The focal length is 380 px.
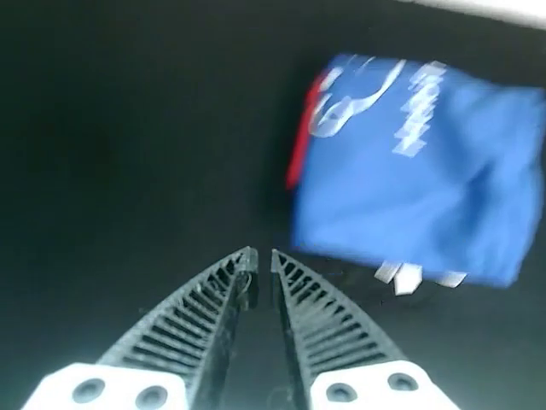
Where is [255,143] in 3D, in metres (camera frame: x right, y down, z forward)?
(-0.024, -0.058, 0.357)

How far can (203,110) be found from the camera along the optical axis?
0.359m

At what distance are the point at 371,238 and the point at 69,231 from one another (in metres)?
0.248

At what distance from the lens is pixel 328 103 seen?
1.019 ft

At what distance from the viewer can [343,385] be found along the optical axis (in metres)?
0.076

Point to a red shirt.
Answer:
[298,161]

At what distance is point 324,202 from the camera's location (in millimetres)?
284

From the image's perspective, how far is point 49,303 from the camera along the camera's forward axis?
312 mm

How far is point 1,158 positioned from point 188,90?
172 mm

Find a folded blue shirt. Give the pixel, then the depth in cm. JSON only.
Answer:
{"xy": [419, 171], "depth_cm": 29.9}

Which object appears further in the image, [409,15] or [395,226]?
[409,15]

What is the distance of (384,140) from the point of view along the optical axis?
30.4 centimetres

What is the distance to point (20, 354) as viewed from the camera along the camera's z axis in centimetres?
30.2

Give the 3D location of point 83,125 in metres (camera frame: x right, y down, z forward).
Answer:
(-0.178, -0.072, 0.346)

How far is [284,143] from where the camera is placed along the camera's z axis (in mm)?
359

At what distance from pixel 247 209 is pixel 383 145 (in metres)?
0.128

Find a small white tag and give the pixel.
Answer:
(406, 275)

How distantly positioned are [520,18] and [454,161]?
238 millimetres
